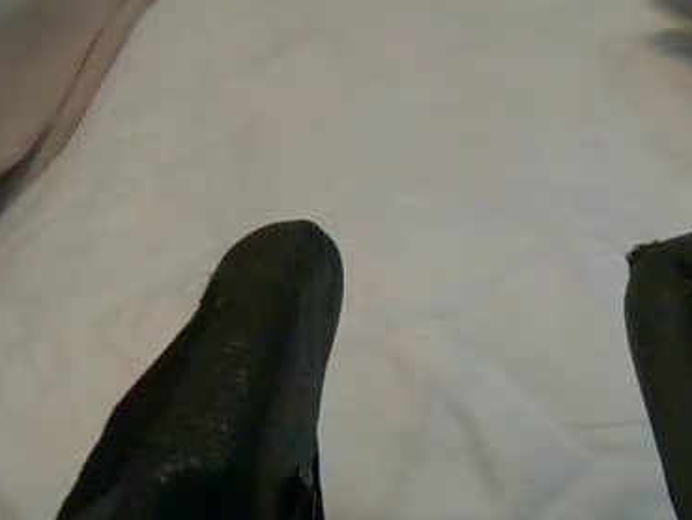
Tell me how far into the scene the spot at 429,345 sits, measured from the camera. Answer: 38.4 cm
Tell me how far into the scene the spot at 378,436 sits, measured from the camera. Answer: 36.1 cm
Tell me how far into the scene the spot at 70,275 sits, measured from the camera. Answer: 46.3 cm
